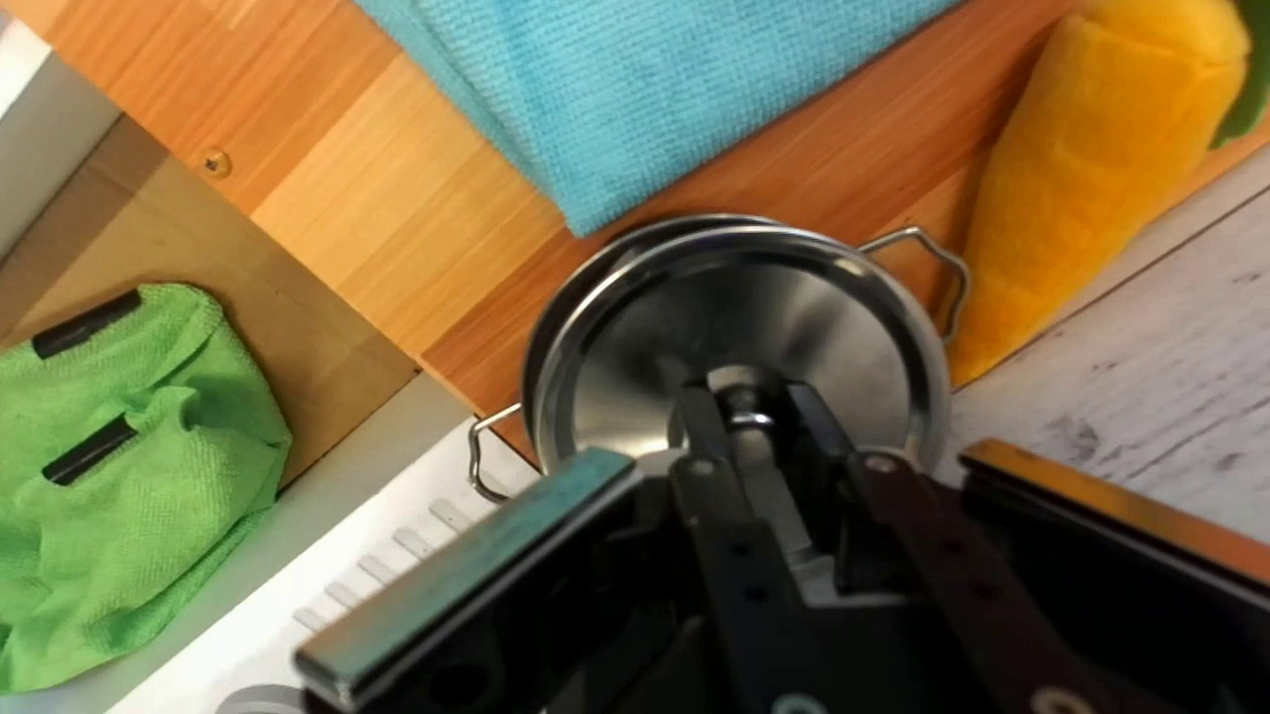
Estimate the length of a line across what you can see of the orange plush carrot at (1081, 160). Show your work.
Actual size ≈ 4.4 cm
Endpoints: (1020, 97), (1144, 225)
Apparent size = √((1144 − 1020)² + (225 − 97)²) = 178 px
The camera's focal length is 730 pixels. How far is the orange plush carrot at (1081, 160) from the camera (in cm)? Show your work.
Distance = focal length × actual size / apparent size = 730 × 4.4 / 178 = 18.0 cm
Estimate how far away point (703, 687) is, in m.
0.086
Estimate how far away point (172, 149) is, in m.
0.197
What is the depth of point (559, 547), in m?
0.104
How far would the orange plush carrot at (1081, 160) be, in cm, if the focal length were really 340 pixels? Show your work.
Distance = focal length × actual size / apparent size = 340 × 4.4 / 178 = 8.4 cm
